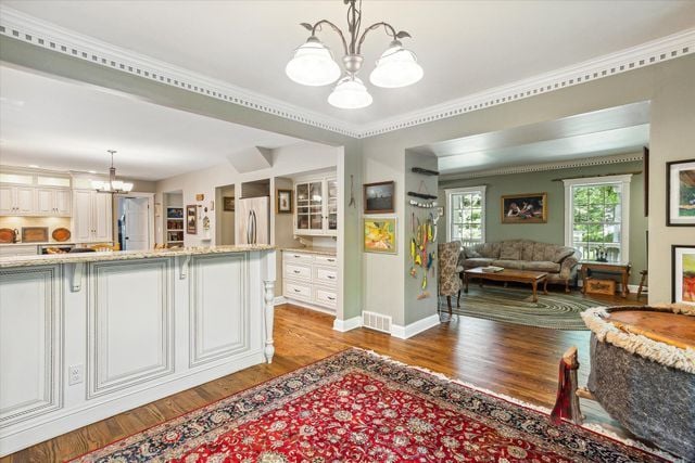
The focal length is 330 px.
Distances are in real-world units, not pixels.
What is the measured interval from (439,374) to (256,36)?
300 cm

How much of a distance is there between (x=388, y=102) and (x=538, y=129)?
4.74 feet

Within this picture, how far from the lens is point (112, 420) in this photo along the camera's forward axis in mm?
2246

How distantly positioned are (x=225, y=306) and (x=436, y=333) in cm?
248

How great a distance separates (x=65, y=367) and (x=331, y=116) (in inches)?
128

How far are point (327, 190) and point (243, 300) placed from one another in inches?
106

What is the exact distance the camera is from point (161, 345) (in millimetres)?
2555

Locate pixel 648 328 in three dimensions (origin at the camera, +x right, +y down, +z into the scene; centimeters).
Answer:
(142, 45, 156)

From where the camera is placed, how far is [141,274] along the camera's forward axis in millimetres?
2471

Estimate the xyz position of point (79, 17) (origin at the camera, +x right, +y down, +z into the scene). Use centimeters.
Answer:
(-162, -130, 201)

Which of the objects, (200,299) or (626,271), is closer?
(200,299)

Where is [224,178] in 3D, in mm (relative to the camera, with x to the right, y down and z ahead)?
(-2457, -1061, 6609)

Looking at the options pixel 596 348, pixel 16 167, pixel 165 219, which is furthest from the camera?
pixel 165 219

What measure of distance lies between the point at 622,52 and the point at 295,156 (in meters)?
3.94

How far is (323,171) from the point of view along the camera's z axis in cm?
528

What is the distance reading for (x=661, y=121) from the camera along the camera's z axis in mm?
2334

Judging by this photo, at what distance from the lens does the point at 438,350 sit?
347 cm

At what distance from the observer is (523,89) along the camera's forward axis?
116 inches

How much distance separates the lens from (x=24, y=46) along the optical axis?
6.59 feet

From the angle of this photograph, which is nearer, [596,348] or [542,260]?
[596,348]

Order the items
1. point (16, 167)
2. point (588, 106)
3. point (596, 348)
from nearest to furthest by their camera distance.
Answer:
point (596, 348) → point (588, 106) → point (16, 167)

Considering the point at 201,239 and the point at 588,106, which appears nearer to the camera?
the point at 588,106

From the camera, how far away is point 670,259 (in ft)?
7.52
